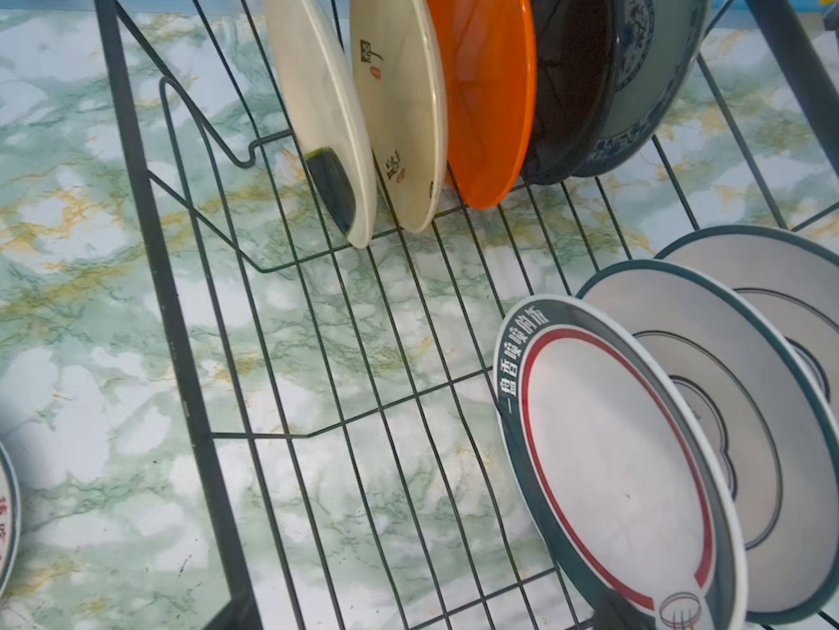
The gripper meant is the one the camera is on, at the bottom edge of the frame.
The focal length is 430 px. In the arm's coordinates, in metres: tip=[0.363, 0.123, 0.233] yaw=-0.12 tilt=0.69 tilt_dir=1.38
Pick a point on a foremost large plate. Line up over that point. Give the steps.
Foremost large plate: at (725, 356)
Spot straight below the gripper: (398, 520)
Offset right in the image ≈ 0.143 m
Offset up in the image ≈ 0.080 m
Image right, in the arm's axes = (cos(yaw), sin(yaw)) = (cos(-0.12), sin(-0.12)) = (0.993, -0.120)
Image up, in the arm's axes = (-sin(yaw), cos(yaw)) = (0.120, 0.993)
Move = offset right · image right + offset up · image up = 0.143 · (0.993, -0.120) + 0.080 · (0.120, 0.993) = (0.152, 0.062) m
New position = tip + move = (0.363, 0.123) + (0.152, 0.062) = (0.515, 0.185) m
Length of the move = √(0.152² + 0.062²) = 0.164 m
Lined up before the move (within 0.02 m)? 0.164 ≥ 0.02, so no
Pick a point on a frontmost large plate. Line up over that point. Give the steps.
Frontmost large plate: at (610, 455)
Spot straight below the gripper: (398, 520)
Offset right in the image ≈ 0.111 m
Offset up in the image ≈ 0.041 m
Image right, in the arm's axes = (cos(yaw), sin(yaw)) = (cos(-0.12), sin(-0.12)) = (0.993, -0.120)
Image up, in the arm's axes = (-sin(yaw), cos(yaw)) = (0.120, 0.993)
Move = offset right · image right + offset up · image up = 0.111 · (0.993, -0.120) + 0.041 · (0.120, 0.993) = (0.115, 0.027) m
New position = tip + move = (0.363, 0.123) + (0.115, 0.027) = (0.478, 0.150) m
Length of the move = √(0.115² + 0.027²) = 0.118 m
Lined up before the move (within 0.02 m)? 0.118 ≥ 0.02, so no
